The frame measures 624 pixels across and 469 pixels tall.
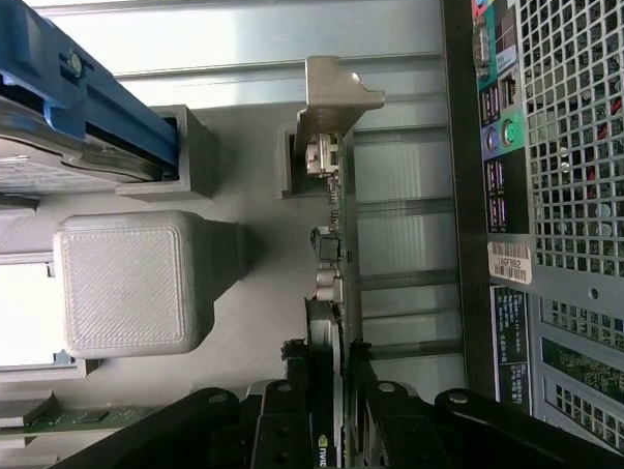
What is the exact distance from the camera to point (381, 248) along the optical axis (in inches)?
8.68

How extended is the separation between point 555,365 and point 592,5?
0.148 meters

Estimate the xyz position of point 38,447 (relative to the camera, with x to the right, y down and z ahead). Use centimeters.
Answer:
(-14.4, 11.3, 20.9)

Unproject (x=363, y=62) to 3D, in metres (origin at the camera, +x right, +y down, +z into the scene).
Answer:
(0.028, -0.092, 0.218)

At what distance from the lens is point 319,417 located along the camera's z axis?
0.134m

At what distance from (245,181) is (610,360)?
17.3cm

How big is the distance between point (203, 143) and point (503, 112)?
13.9cm

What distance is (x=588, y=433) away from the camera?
16.8 cm

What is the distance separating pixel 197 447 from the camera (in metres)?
0.091

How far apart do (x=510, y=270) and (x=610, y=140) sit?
0.077m

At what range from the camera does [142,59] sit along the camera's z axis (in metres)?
0.217

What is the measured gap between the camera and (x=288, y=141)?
0.176 meters

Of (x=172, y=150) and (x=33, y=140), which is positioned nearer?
(x=33, y=140)

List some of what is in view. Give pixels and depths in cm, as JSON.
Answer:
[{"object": "gpu", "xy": [338, 254], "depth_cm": 14.8}]

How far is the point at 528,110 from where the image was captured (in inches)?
6.49

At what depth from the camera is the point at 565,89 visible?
14.2 centimetres

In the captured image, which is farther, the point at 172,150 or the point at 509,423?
the point at 172,150

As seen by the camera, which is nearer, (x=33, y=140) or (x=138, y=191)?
(x=33, y=140)
